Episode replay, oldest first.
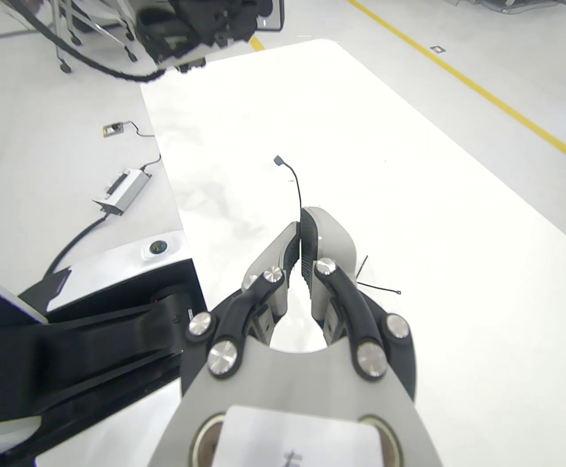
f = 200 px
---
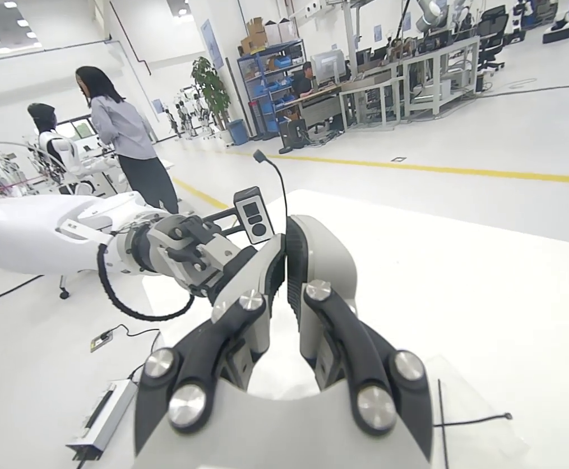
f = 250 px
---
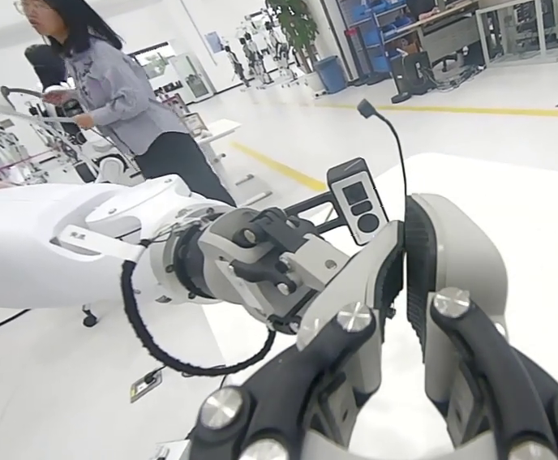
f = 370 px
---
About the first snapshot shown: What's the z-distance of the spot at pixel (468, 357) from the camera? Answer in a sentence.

Seen from the camera, the spot at pixel (468, 357) lies at a depth of 0.265 m.

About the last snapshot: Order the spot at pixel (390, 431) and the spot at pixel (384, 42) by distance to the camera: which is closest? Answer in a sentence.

Looking at the spot at pixel (390, 431) and the spot at pixel (384, 42), the camera sits closer to the spot at pixel (390, 431).

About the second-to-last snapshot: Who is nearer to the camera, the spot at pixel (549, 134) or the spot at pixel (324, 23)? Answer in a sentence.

Between the spot at pixel (549, 134) and the spot at pixel (324, 23), the one closer to the camera is the spot at pixel (549, 134).

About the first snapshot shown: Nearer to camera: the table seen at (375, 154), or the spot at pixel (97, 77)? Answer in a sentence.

Comparing the table seen at (375, 154) and the spot at pixel (97, 77), the smaller distance from the camera belongs to the table seen at (375, 154).

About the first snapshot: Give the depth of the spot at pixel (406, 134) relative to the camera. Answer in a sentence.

The spot at pixel (406, 134) lies at roughly 0.446 m from the camera.

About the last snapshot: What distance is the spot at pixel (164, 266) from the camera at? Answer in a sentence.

Looking through the camera, the spot at pixel (164, 266) is about 0.296 m away.

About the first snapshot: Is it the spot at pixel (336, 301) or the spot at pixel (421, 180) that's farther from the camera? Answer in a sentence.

Between the spot at pixel (421, 180) and the spot at pixel (336, 301), the one that lies farther from the camera is the spot at pixel (421, 180).

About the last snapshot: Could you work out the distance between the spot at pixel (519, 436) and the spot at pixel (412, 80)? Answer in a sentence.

The distance of the spot at pixel (519, 436) from the spot at pixel (412, 80) is about 4.395 m.

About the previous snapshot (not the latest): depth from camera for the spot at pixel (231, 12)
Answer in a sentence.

Relative to the camera, the spot at pixel (231, 12) sits at a depth of 4.442 m.

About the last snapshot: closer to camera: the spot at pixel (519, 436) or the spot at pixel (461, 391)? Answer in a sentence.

Looking at the spot at pixel (519, 436) and the spot at pixel (461, 391), the camera sits closer to the spot at pixel (519, 436).

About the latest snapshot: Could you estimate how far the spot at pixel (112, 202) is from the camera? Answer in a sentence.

The spot at pixel (112, 202) is at a depth of 0.380 m.

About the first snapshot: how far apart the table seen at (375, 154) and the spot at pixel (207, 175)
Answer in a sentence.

The distance separating the table seen at (375, 154) and the spot at pixel (207, 175) is roughly 0.350 m.

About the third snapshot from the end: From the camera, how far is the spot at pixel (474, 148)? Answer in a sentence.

In camera coordinates, the spot at pixel (474, 148) has a depth of 1.441 m.

